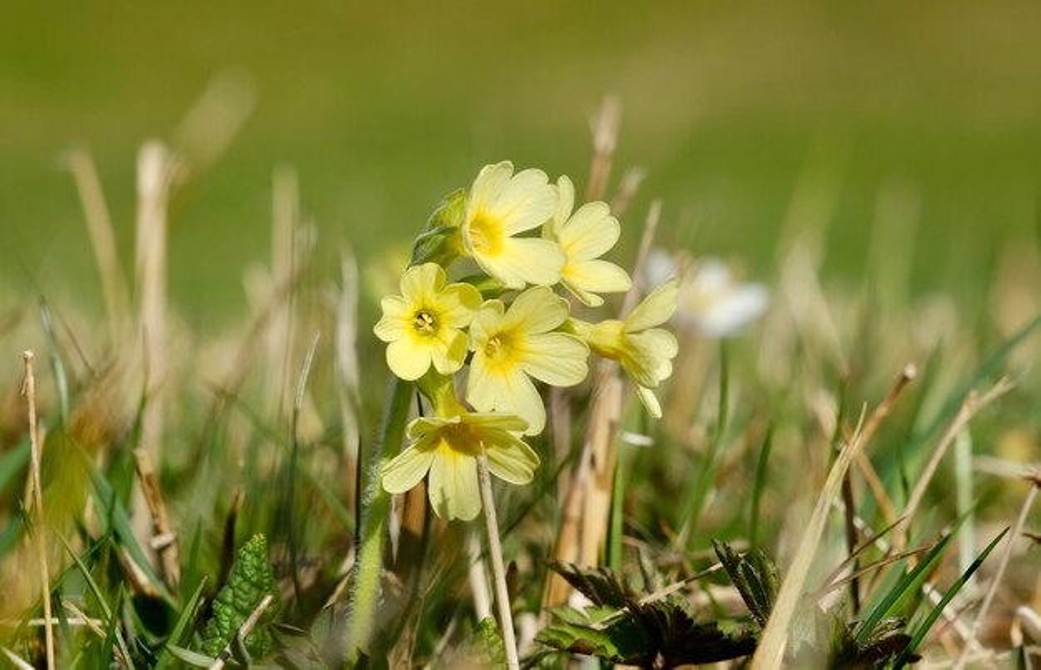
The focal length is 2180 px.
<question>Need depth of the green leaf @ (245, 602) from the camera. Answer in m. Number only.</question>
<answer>0.361</answer>
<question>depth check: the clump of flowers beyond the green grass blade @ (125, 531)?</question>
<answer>no</answer>
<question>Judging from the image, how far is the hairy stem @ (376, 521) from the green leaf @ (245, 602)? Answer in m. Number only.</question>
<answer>0.027</answer>
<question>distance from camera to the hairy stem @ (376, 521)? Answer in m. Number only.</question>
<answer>0.356</answer>
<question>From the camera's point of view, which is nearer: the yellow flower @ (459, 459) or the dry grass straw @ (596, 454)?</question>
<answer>yellow flower</answer>
